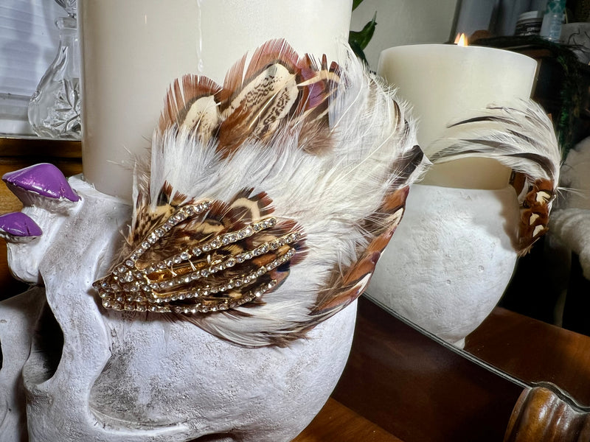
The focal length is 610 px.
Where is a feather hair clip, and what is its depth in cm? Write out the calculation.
Location: (265, 196)
Opposite edges: (141, 311), (380, 84)
Size in pixels = √((380 - 141)² + (311 - 84)²) = 330 px
True size ≈ 12.6 cm
Distance = focal length × true size / size in pixels = 610 × 12.6 / 330 = 23.3 cm
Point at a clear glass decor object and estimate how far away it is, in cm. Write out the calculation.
Location: (60, 85)
Opposite edges: (52, 137), (71, 1)
Size in pixels = √((71 - 52)² + (137 - 1)²) = 137 px
True size ≈ 10.7 cm
Distance = focal length × true size / size in pixels = 610 × 10.7 / 137 = 47.6 cm
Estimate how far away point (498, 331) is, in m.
0.35
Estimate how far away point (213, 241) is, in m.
0.23
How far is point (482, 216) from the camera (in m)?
0.32
